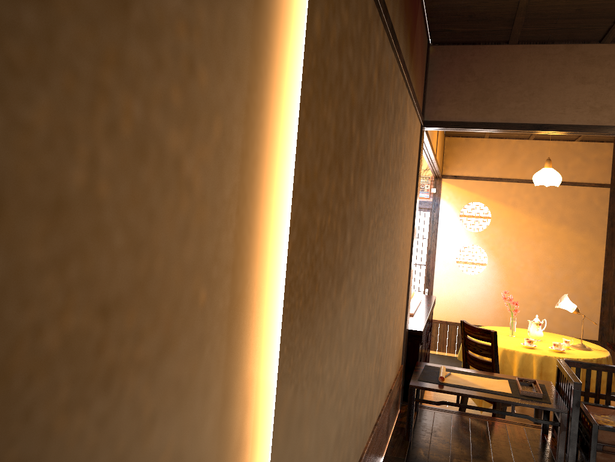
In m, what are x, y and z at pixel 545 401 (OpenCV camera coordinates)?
(1.38, 1.08, 3.09)

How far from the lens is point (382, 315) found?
255cm

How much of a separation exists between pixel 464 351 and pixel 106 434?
4366 millimetres

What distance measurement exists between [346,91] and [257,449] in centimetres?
92

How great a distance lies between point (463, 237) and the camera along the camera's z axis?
24.5ft

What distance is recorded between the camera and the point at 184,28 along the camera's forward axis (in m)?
0.72

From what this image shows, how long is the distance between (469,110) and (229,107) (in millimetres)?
3179

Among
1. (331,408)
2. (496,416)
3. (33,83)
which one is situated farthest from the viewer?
(496,416)

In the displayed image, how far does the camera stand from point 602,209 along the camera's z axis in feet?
22.9

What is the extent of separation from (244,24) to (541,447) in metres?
3.31

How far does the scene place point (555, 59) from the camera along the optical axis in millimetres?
3601

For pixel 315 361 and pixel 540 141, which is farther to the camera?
pixel 540 141

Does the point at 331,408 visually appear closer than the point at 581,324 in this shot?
Yes

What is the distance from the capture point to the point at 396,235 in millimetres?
2822

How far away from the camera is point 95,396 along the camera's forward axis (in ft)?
1.94

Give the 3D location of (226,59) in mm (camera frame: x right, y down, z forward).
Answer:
(-131, -250, 855)

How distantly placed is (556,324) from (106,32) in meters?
7.61

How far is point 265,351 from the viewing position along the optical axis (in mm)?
1168

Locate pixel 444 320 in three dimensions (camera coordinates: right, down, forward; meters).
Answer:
(1.93, 1.47, 7.50)

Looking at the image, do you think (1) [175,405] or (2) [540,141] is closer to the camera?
(1) [175,405]

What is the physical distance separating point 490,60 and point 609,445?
2.49 metres

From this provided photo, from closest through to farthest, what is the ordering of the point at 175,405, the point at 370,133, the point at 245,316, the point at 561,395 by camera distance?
1. the point at 175,405
2. the point at 245,316
3. the point at 370,133
4. the point at 561,395

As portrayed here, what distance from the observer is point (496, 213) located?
7346 mm
